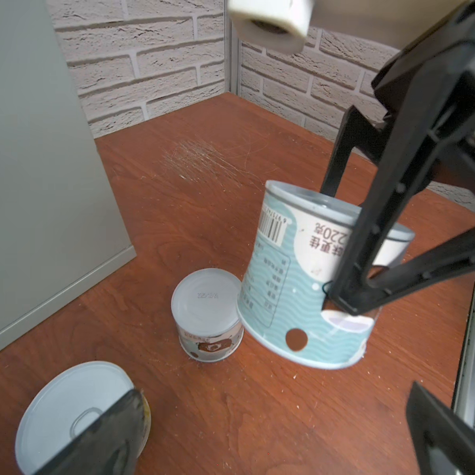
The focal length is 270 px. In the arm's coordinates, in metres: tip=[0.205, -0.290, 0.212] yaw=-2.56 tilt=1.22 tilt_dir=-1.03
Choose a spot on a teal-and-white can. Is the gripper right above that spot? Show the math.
Teal-and-white can: at (285, 288)
Where the gripper would land: (248, 473)
Error right in the picture: about 0.004 m
Error up in the picture: about 0.039 m
Picture right, in the arm's axes = (cos(yaw), sin(yaw)) = (cos(-2.56), sin(-2.56)) = (-0.836, -0.549)
Picture up, in the arm's axes = (-sin(yaw), cos(yaw)) = (0.549, -0.836)
Move = error right * picture right + error up * picture up = 0.004 * (-0.836, -0.549) + 0.039 * (0.549, -0.836) = (0.018, -0.035) m
New position = tip + move = (0.205, -0.290) + (0.018, -0.035) = (0.223, -0.325) m
Length of the move = sqrt(0.018^2 + (-0.035)^2) = 0.039 m
Lined up (within 0.02 m)? 0.039 >= 0.02, so no
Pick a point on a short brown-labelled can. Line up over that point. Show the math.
Short brown-labelled can: at (207, 317)
Where the gripper would land: (248, 473)
Error right in the picture: about -0.049 m
Error up in the picture: about 0.108 m
Picture right, in the arm's axes = (cos(yaw), sin(yaw)) = (cos(-2.56), sin(-2.56)) = (-0.836, -0.549)
Picture up, in the arm's axes = (-sin(yaw), cos(yaw)) = (0.549, -0.836)
Move = error right * picture right + error up * picture up = -0.049 * (-0.836, -0.549) + 0.108 * (0.549, -0.836) = (0.100, -0.063) m
New position = tip + move = (0.205, -0.290) + (0.100, -0.063) = (0.305, -0.353) m
Length of the move = sqrt(0.100^2 + (-0.063)^2) = 0.118 m
Lined up before moving (within 0.02 m)? 0.118 >= 0.02, so no
